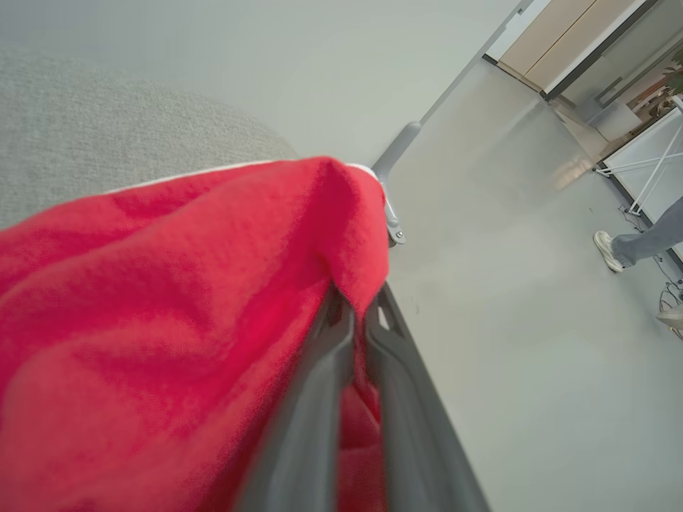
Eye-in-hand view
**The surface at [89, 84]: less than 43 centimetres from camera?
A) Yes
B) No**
A) Yes

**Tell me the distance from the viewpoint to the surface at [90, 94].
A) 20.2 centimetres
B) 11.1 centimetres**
A) 20.2 centimetres

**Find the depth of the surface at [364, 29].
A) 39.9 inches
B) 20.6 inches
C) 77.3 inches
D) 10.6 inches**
B) 20.6 inches

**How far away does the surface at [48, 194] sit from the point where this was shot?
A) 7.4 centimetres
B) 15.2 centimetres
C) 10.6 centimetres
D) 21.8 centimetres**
B) 15.2 centimetres

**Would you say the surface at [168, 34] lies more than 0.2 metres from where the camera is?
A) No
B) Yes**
B) Yes

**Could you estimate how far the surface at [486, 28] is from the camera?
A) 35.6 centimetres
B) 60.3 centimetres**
B) 60.3 centimetres

